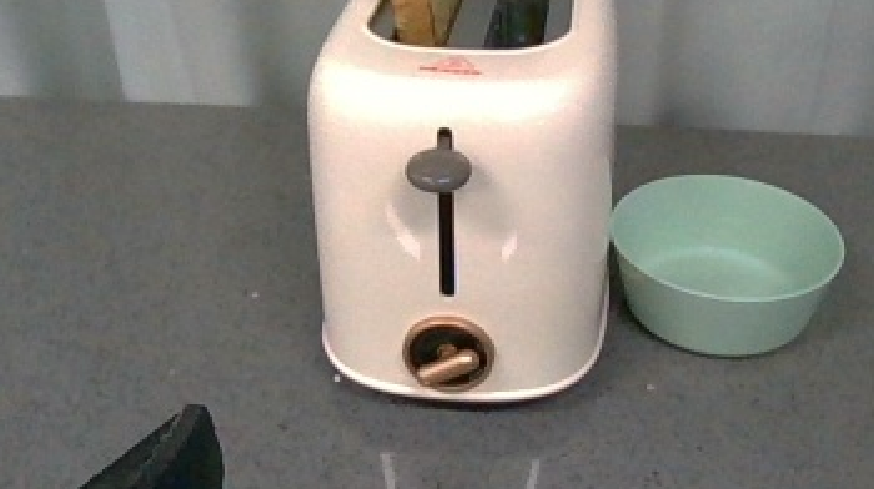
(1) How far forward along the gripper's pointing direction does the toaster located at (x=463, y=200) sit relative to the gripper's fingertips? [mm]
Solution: 266 mm.
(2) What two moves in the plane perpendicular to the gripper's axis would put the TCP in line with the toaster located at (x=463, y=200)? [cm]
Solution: 3.0 cm to the left, then 11.2 cm down.
